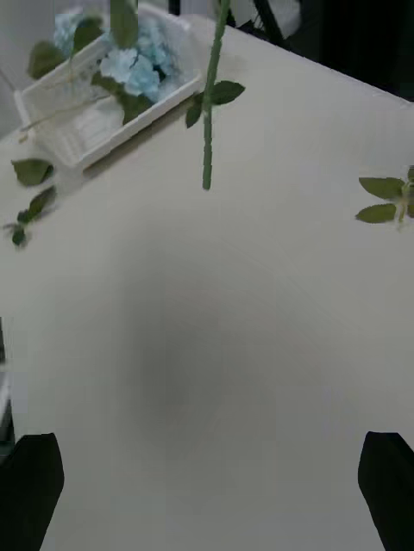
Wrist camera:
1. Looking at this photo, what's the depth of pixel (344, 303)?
Approximately 38.1 centimeters.
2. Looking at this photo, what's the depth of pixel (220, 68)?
Approximately 73.7 centimeters.
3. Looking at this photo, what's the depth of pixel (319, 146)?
Approximately 51.4 centimeters.
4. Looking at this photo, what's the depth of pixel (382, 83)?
Approximately 154.4 centimeters.
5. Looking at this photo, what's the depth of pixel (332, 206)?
Approximately 45.2 centimeters.
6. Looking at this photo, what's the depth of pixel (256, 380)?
Approximately 37.4 centimeters.
